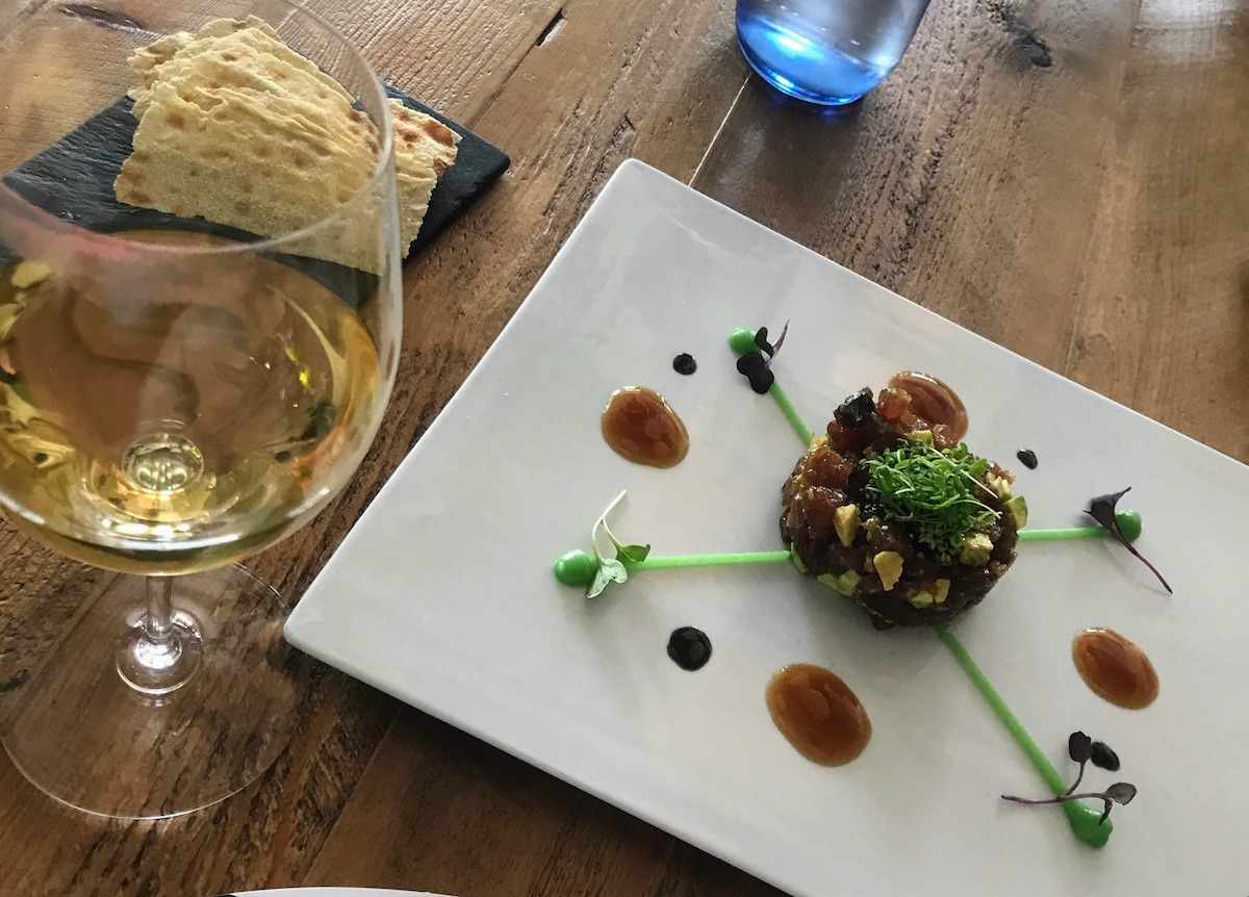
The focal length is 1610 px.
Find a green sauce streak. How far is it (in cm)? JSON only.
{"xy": [589, 566], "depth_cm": 46.5}
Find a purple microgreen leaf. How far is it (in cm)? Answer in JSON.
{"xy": [1105, 797], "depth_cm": 46.2}
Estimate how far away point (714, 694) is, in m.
0.46
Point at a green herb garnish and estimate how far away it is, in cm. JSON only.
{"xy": [932, 493], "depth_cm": 47.8}
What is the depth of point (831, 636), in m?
0.48
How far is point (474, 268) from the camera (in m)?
0.55
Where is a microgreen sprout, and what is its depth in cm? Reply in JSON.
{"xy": [1082, 758], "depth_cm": 47.6}
